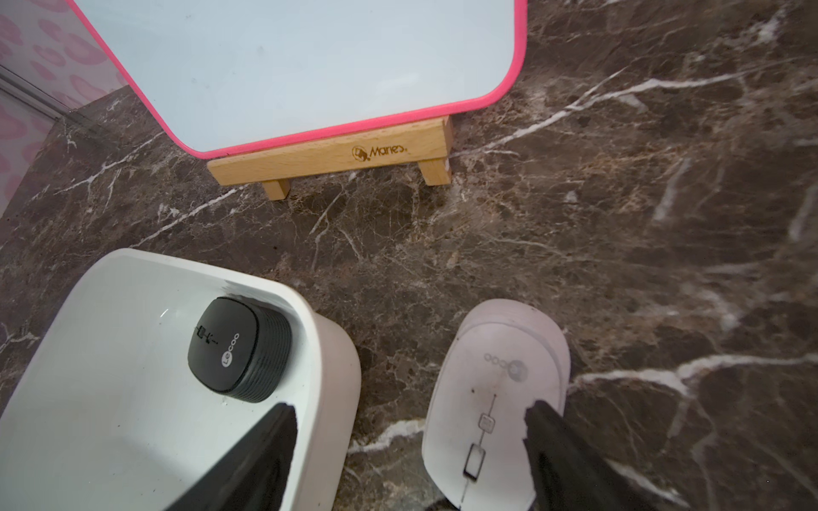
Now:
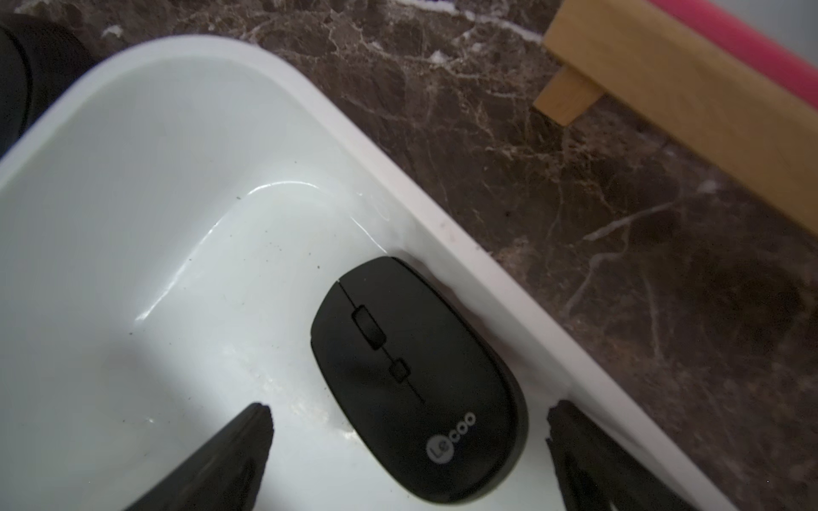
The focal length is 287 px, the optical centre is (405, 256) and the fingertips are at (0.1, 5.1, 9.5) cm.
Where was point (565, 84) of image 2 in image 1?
[271, 186]
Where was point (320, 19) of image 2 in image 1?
[186, 230]
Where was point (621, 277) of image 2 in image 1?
[331, 237]
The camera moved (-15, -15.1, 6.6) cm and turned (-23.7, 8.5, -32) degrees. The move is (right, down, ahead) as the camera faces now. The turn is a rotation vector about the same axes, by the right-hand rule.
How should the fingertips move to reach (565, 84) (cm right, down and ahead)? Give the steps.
Same point in image 1: (271, 186)
Lens distortion: small
With the camera's turn undone = (271, 186) rotated by (23.7, -8.5, 32) degrees = (290, -81)
Disparity in x = 290 − 565 = -275 px
Pixels from centre = 290 − 405 = -115 px
Depth = (focal length × move right − pixels from centre × move ahead) / disparity = (287 × (-15) − (-115) × 6.6) / (-275) = (-4305 − (-759)) / (-275) = -3546 / (-275) = 12.9 cm
Right of the camera ≈ 7.2 cm
Down from the camera ≈ -7.2 cm
Offset = (right, down, depth) − fingertips = (7.2, -7.2, 12.9) − (0.1, 5.1, 9.5) = (7.1, -12.3, 3.4) cm
Between the fingers? no
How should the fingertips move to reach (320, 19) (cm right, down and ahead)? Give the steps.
Same point in image 1: (186, 230)
Lens distortion: small
With the camera's turn undone = (186, 230) rotated by (23.7, -8.5, 32) degrees = (148, -102)
Disparity in x = 148 − 320 = -172 px
Pixels from centre = 148 − 405 = -257 px
Depth = (focal length × move right − pixels from centre × move ahead) / disparity = (287 × (-15) − (-257) × 6.6) / (-172) = (-4305 − (-1696.2)) / (-172) = -2608.8 / (-172) = 15.2 cm
Right of the camera ≈ -4.5 cm
Down from the camera ≈ -11.8 cm
Offset = (right, down, depth) − fingertips = (-4.5, -11.8, 15.2) − (0.1, 5.1, 9.5) = (-4.6, -16.9, 5.7) cm
Between the fingers? no
